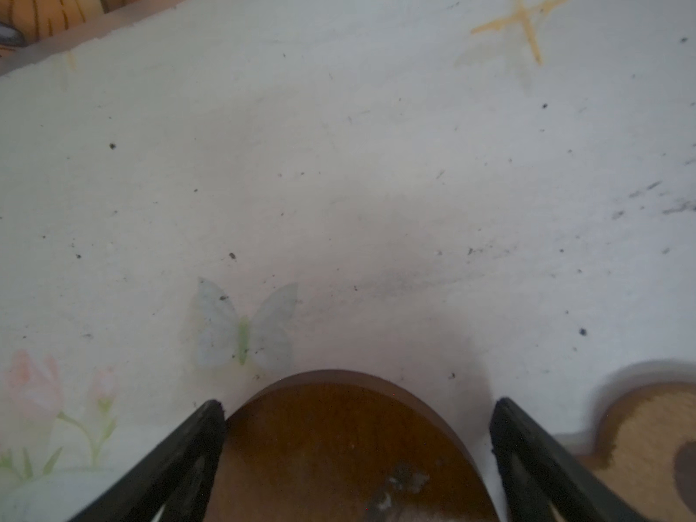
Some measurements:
sideways and up-down TCP shift to the glossy brown disc at (346, 451) = 4 mm to the left, then 6 mm down
